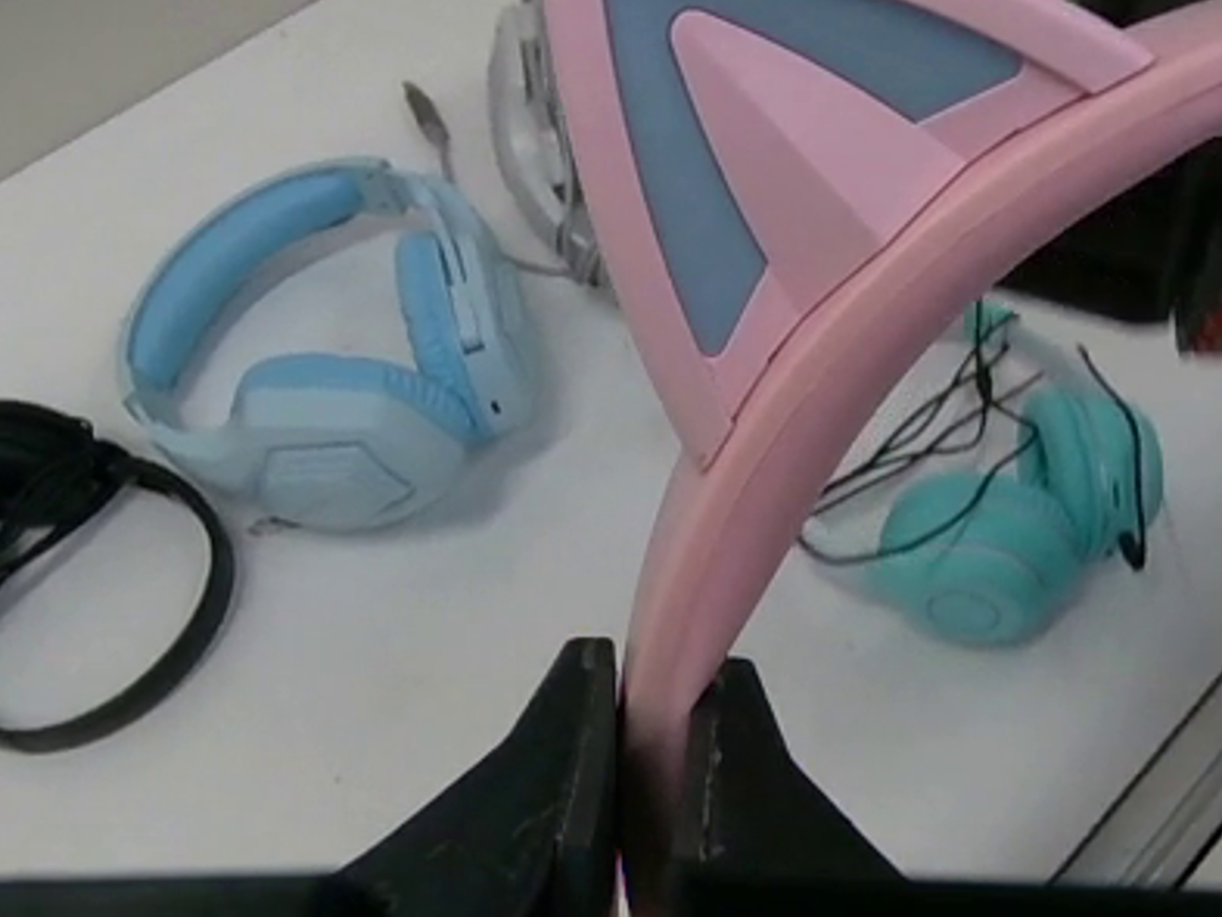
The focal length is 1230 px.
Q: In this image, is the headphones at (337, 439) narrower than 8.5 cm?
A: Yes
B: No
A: B
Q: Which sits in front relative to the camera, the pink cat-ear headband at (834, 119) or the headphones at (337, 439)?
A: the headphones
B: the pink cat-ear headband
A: B
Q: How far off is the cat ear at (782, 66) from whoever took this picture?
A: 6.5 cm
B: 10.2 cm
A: B
